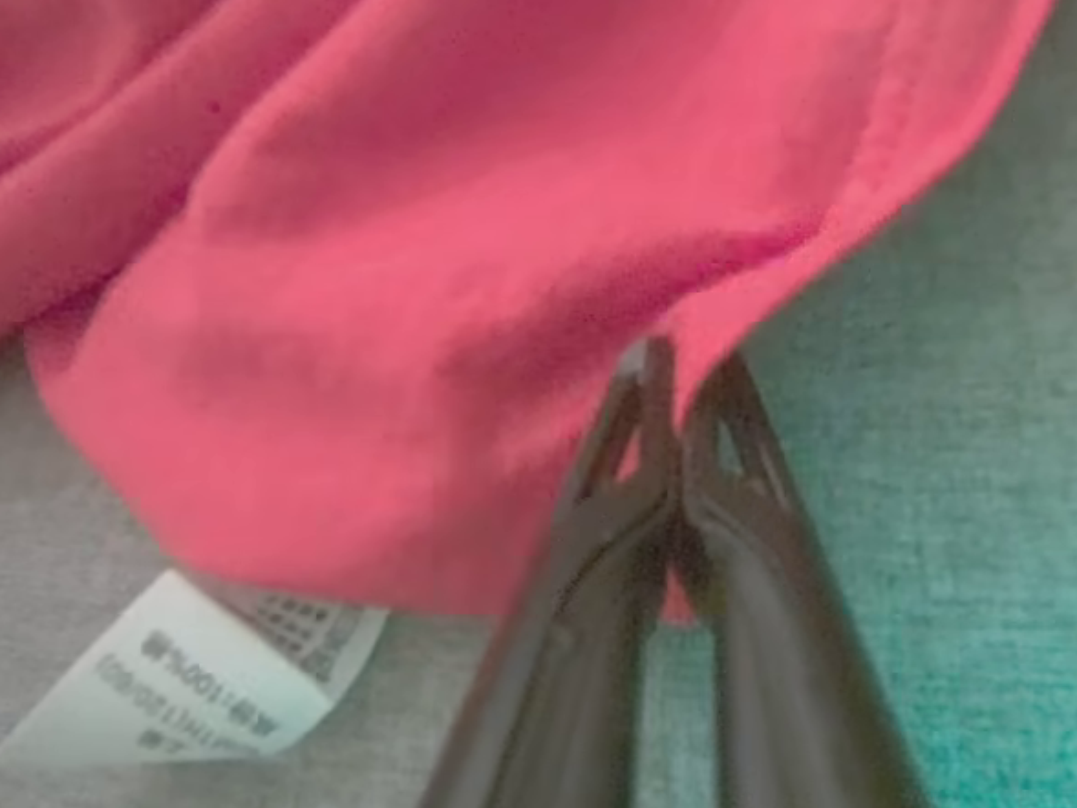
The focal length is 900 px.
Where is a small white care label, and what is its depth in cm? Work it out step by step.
Position in the image: (223, 664)
Opposite edges: (176, 572), (185, 760)
Span in the image = sqrt((185 - 176)^2 + (760 - 572)^2) = 188 px
Actual span: about 2.2 cm
Distance from the camera = focal length * actual span / span in the image = 900 * 2.2 / 188 = 10.5 cm
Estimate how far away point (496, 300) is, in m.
0.104
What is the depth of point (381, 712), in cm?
10.8
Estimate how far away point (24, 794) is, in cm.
11.5
